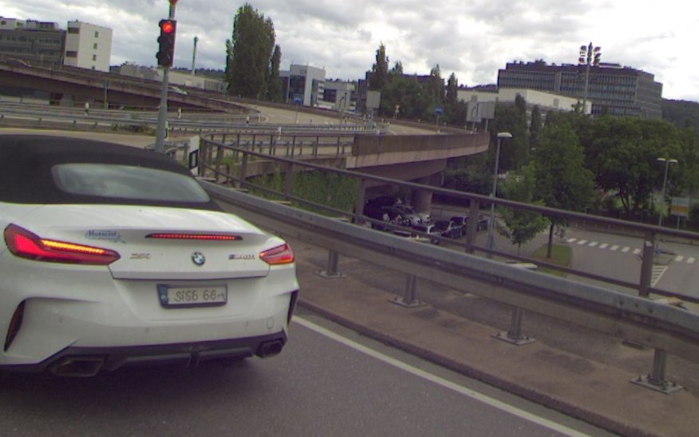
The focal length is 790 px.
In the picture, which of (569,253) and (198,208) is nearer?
(198,208)

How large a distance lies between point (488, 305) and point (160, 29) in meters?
10.4

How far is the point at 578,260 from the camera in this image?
5872 cm

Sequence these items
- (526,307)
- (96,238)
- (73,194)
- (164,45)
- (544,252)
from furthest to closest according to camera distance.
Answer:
(544,252) > (164,45) > (526,307) > (73,194) > (96,238)

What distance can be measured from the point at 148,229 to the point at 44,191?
2.30 feet

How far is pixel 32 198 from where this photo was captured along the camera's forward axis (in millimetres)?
4537

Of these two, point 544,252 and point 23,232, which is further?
point 544,252

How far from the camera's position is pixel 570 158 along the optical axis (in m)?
54.2

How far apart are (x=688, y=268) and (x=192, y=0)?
55482 millimetres

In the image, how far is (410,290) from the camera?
24.8 feet

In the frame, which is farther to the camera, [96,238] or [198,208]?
[198,208]

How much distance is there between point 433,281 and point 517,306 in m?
0.95

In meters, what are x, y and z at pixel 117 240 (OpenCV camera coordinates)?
(-1.13, 0.10, 4.05)

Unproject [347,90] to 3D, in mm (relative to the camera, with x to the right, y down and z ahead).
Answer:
(-24, -10383, 65962)

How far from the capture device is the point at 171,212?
15.6 feet

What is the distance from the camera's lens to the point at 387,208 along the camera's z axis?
233ft

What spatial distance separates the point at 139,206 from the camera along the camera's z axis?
4.70 meters

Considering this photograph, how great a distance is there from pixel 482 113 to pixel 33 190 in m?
59.4

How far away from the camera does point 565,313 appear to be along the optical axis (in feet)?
18.8

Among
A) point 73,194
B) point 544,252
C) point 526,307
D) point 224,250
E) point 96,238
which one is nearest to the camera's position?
point 96,238

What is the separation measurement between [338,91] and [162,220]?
2459 inches

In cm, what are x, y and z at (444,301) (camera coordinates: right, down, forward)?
(96, 79, 785)

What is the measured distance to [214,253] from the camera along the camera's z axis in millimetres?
4329
